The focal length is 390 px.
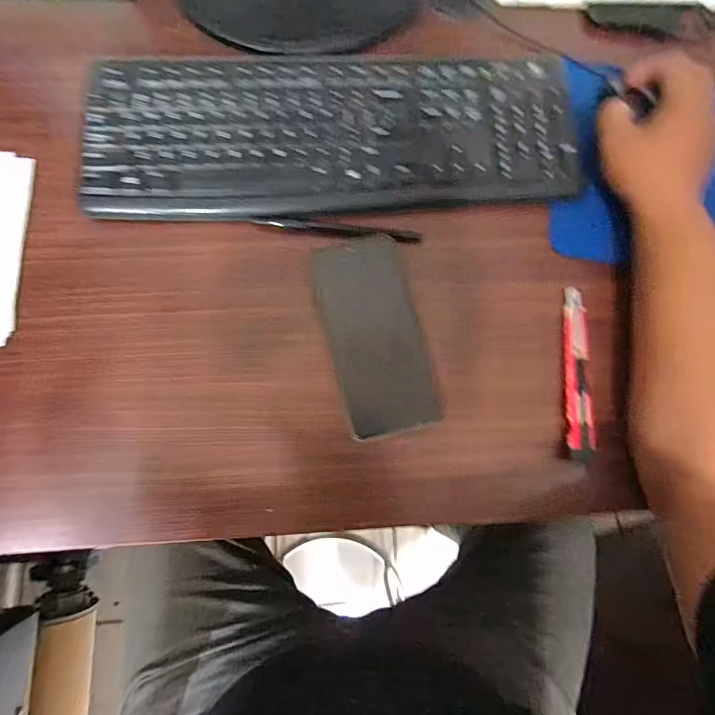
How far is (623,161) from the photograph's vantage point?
1.087ft

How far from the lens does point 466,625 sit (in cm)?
47.2

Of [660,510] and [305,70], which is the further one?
[305,70]

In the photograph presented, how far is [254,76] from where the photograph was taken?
1.166ft

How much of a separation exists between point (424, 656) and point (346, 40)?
2.138ft

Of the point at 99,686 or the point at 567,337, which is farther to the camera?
the point at 99,686

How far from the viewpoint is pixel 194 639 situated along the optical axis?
413 millimetres

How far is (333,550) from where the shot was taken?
0.956 m

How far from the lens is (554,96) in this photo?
0.360m

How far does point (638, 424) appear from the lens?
0.307 m

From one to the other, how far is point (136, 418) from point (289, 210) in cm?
21.6

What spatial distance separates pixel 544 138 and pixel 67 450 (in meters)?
0.485

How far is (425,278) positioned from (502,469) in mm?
171

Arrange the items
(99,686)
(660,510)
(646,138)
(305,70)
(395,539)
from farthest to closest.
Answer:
(395,539), (99,686), (305,70), (646,138), (660,510)

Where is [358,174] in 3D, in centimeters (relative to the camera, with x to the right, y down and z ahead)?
(0.1, -15.9, 33.8)

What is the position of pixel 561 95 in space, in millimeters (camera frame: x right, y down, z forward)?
(189, -244, 361)

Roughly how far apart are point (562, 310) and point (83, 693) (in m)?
0.914

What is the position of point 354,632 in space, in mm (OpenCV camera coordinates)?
(-3, 326, 460)

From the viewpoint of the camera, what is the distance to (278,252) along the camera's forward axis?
13.22 inches

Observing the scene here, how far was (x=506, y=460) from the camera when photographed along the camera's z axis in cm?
31.3

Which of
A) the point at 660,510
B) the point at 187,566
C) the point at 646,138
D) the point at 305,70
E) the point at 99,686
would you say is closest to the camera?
the point at 660,510

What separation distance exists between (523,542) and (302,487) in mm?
345
